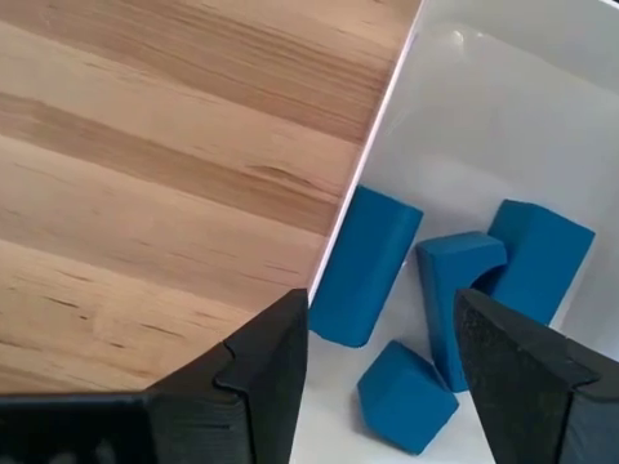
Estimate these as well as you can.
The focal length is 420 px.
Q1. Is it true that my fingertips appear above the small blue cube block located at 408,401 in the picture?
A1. Yes.

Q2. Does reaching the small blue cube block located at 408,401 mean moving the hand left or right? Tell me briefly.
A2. That's right.

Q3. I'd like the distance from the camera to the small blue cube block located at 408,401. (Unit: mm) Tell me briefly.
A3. Looks like 174mm.

